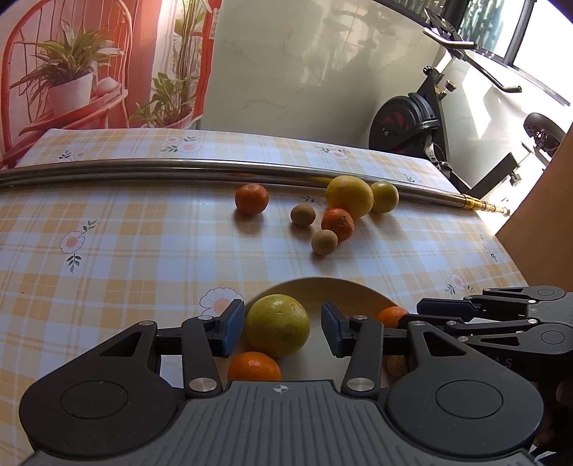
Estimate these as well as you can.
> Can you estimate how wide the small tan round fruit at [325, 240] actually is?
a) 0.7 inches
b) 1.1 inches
b
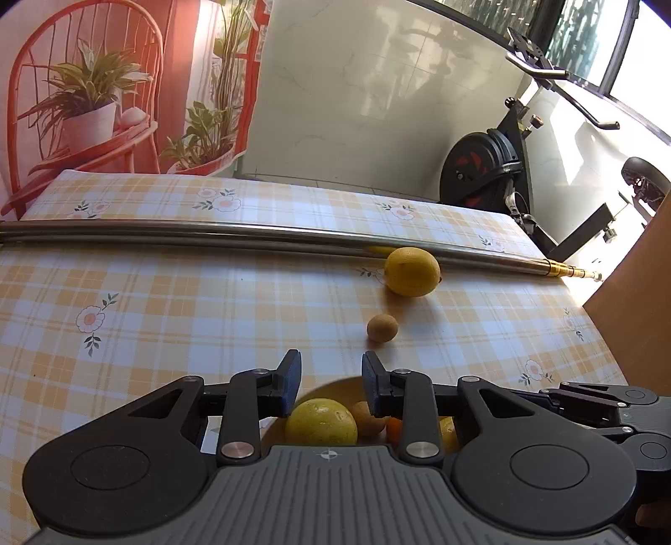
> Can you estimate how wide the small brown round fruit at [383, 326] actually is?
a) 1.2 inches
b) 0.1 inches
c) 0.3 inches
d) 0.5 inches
a
